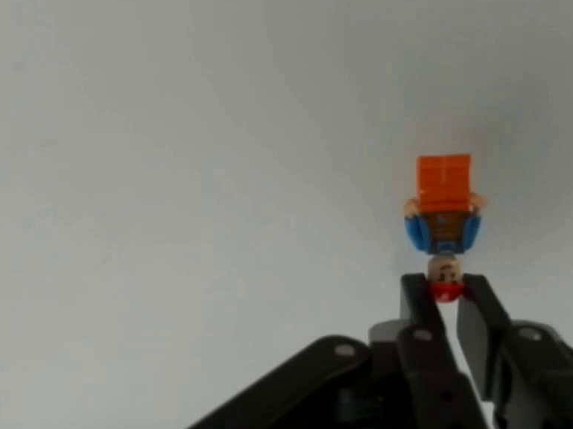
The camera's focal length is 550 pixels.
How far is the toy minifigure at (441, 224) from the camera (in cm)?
16.6
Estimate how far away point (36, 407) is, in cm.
20.5
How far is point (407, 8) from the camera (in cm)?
17.2
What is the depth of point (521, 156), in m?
0.18
